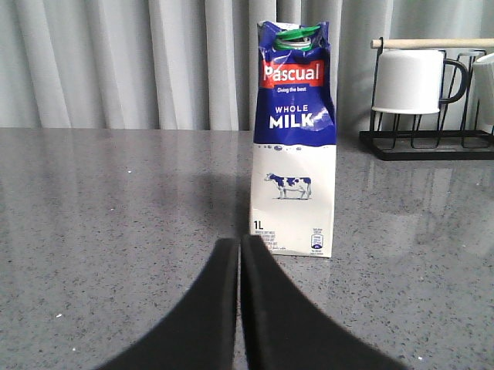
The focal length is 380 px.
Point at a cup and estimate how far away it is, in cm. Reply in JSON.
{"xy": [409, 82], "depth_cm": 54.6}
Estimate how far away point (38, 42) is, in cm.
75.6
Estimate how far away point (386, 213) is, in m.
0.42
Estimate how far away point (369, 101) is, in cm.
75.7
